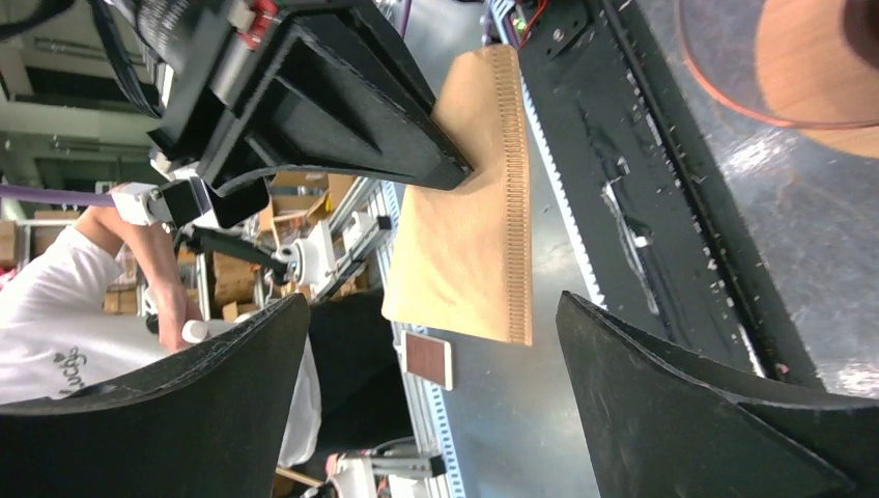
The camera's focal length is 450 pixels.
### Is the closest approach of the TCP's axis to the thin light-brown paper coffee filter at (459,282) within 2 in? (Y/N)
Y

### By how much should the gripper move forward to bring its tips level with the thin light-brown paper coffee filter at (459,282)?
27 mm.

